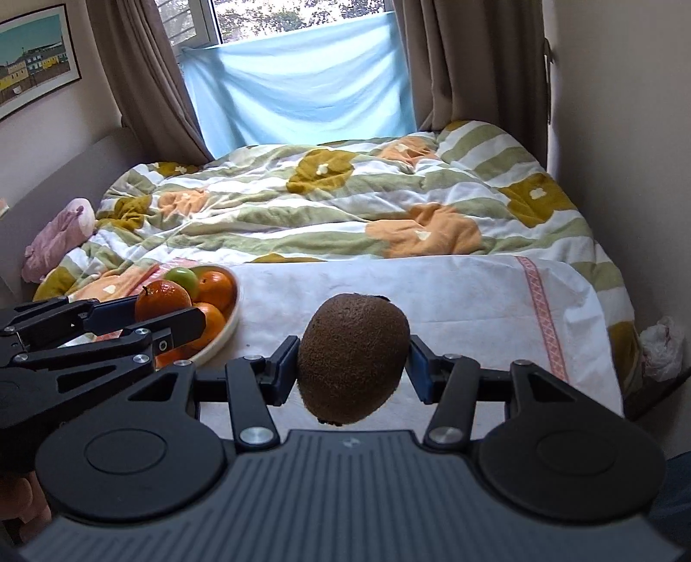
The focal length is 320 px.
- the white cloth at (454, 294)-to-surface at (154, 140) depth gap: 106.4 cm.
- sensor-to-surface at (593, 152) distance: 82.4 cm.
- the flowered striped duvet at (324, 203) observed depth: 95.6 cm.
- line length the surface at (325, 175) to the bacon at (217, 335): Bacon not visible.
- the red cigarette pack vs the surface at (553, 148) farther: Can't see any red cigarette pack.
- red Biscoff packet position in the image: Not visible.
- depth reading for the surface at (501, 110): 115.4 cm.
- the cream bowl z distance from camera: 36.5 cm.
